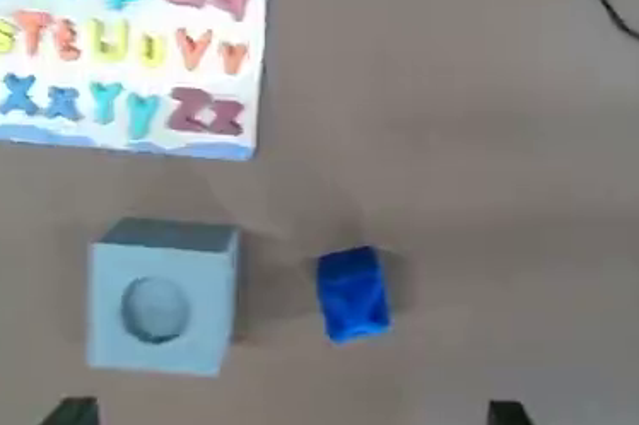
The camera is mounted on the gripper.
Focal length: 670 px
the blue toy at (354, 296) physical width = 4.9 centimeters.
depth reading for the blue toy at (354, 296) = 46.6 centimeters.
